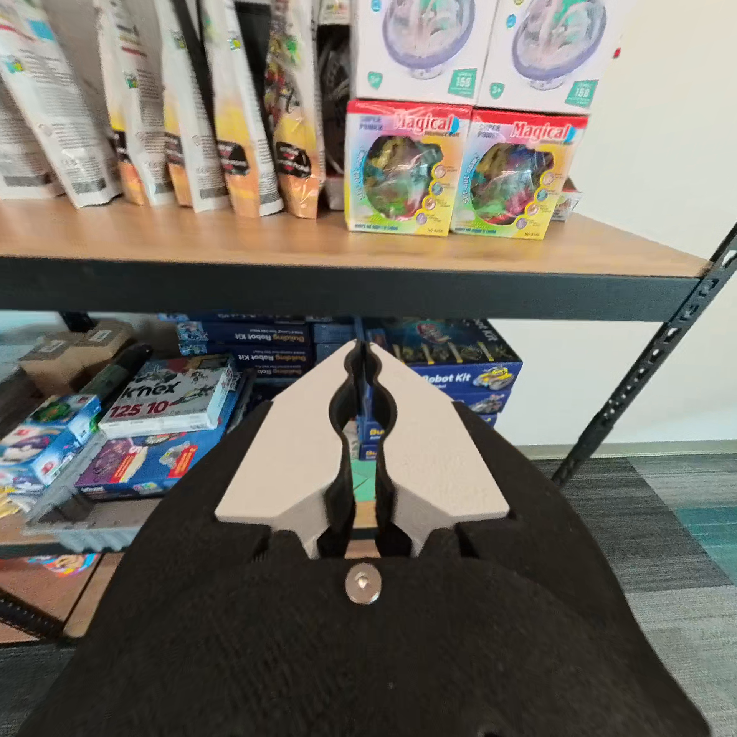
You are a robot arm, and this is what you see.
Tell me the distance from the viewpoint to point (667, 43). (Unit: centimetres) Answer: about 66.0 centimetres
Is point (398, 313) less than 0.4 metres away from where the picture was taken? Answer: yes
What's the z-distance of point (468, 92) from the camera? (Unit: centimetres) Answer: about 30.4 centimetres
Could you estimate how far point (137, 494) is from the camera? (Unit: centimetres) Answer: about 58.8 centimetres
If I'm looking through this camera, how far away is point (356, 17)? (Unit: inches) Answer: about 10.8 inches
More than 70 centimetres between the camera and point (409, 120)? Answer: no
